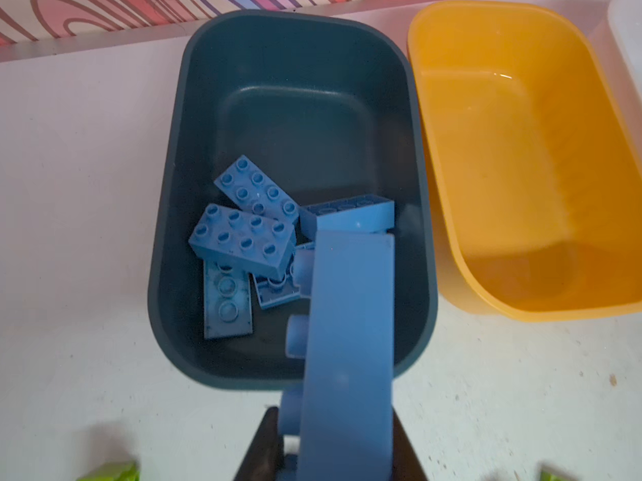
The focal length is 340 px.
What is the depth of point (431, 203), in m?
0.234
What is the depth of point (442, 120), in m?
0.322
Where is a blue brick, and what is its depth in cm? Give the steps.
Position in the image: (362, 213)
Edges: (300, 220), (394, 211)
Apparent size = √((394 − 300)² + (220 − 211)²) = 94 px
Real size ≈ 6.8 cm
Depth = focal length × real size / apparent size = 340 × 6.8 / 94 = 24.6 cm
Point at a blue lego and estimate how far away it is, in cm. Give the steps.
Position in the image: (236, 238)
Edges: (235, 267), (249, 214)
Apparent size = √((249 − 235)² + (267 − 214)²) = 55 px
Real size ≈ 3.5 cm
Depth = focal length × real size / apparent size = 340 × 3.5 / 55 = 21.6 cm
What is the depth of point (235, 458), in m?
0.223
